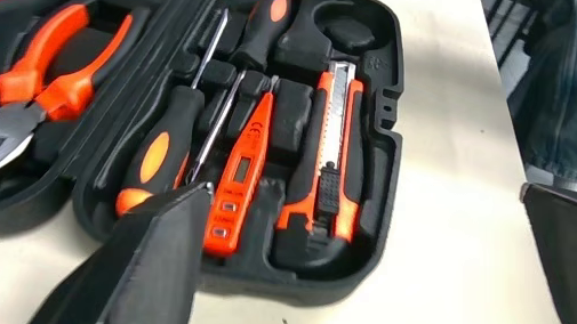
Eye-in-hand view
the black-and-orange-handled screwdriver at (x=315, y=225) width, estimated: 33mm.
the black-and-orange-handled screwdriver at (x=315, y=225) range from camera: 216mm.
